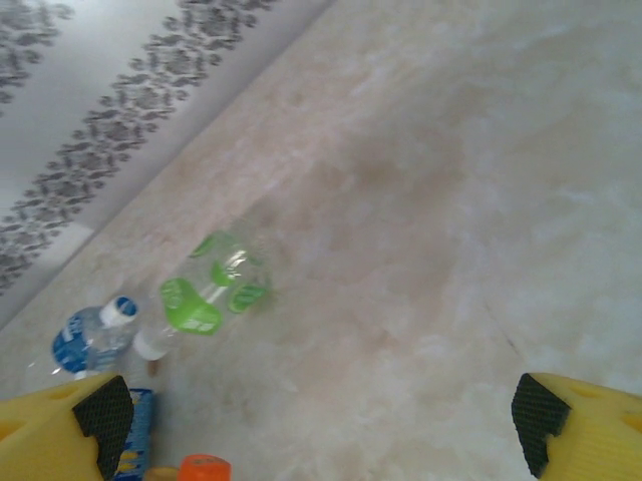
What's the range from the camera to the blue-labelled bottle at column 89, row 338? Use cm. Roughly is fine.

40

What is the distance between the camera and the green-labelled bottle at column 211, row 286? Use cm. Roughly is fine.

31

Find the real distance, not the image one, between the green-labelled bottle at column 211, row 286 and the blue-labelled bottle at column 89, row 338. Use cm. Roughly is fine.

19

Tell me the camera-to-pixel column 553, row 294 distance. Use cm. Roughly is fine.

22

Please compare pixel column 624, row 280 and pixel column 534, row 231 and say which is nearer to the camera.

pixel column 624, row 280

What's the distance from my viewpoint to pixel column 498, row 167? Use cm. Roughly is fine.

26

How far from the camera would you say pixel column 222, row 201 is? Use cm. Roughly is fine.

42

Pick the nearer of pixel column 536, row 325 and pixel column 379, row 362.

pixel column 536, row 325

